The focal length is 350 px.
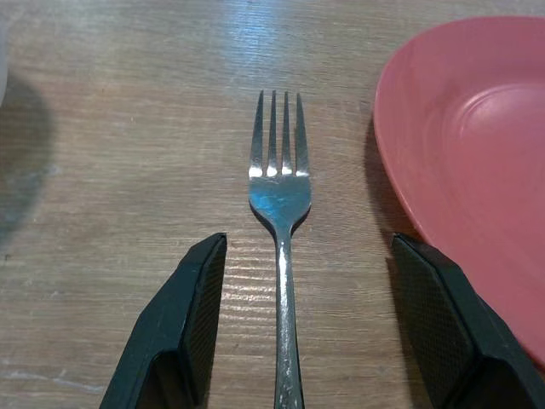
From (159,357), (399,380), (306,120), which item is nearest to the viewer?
(159,357)

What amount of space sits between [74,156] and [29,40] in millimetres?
75

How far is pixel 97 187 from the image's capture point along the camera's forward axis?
0.395 feet

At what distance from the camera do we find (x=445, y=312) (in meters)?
0.07

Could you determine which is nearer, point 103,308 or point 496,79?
point 103,308

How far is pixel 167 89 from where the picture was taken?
15.0 cm

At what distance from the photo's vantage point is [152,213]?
0.12m

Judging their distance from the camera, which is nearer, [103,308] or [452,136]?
[103,308]

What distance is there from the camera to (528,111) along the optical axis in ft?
0.49

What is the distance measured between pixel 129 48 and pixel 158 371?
0.15 m

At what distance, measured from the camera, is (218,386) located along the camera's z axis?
9.0 cm

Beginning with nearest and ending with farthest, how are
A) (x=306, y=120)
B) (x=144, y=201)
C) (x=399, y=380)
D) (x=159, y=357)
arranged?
(x=159, y=357)
(x=399, y=380)
(x=144, y=201)
(x=306, y=120)

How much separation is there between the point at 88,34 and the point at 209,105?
73mm

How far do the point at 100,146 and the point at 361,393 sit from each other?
0.394 ft

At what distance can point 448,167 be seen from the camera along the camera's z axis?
0.414 ft

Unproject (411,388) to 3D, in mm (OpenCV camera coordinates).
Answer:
(37, 51, 92)

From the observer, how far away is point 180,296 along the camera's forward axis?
71mm

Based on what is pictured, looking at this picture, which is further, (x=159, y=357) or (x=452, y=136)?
(x=452, y=136)

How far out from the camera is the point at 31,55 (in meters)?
0.15

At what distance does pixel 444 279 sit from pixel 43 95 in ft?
0.52

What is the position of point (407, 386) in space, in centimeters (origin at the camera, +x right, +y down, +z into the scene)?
(3.6, 5.1, 9.2)

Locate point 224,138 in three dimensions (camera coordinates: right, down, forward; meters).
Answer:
(-0.019, -0.024, 0.137)

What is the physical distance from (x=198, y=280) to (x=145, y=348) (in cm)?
1.8
